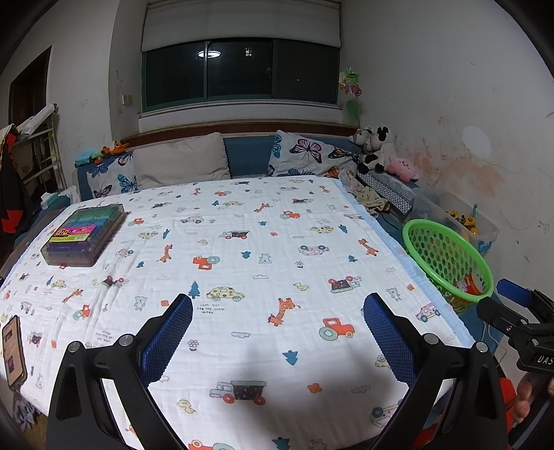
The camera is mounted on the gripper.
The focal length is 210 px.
depth reading for the surface at [176, 70]: 58.2 in
the surface at [185, 245] z-depth: 14.7 in
the surface at [210, 360] / the surface at [224, 158] distance: 48.6 in
farther item, the surface at [224, 158] vs the surface at [214, 395]: the surface at [224, 158]
